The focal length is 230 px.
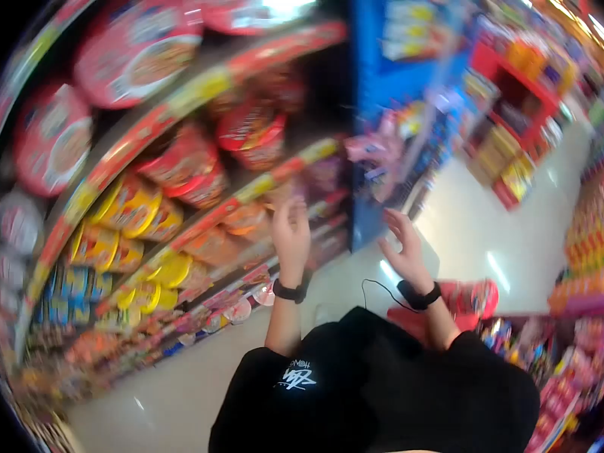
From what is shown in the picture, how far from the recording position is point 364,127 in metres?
0.426

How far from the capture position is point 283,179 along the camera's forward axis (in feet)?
1.781

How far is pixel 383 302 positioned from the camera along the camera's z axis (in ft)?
4.326

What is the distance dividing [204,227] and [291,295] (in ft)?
0.843

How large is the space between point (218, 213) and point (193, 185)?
0.385 ft

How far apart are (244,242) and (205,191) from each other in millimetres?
306

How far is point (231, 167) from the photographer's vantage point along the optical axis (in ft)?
1.750

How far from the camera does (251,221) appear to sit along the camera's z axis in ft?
2.049

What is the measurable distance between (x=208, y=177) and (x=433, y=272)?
4.613 ft

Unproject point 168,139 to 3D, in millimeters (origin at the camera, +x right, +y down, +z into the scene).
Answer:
(-196, -126, 280)

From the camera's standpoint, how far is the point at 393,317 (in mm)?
1359

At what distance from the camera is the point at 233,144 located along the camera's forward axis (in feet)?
1.285

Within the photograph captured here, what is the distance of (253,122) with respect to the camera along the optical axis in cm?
40.7

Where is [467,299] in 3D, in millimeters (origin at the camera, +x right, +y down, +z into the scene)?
(616, 275, 675)

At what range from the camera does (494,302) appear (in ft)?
1.903

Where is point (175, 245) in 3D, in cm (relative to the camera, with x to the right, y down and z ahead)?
(-29.7, 4.4, 48.6)
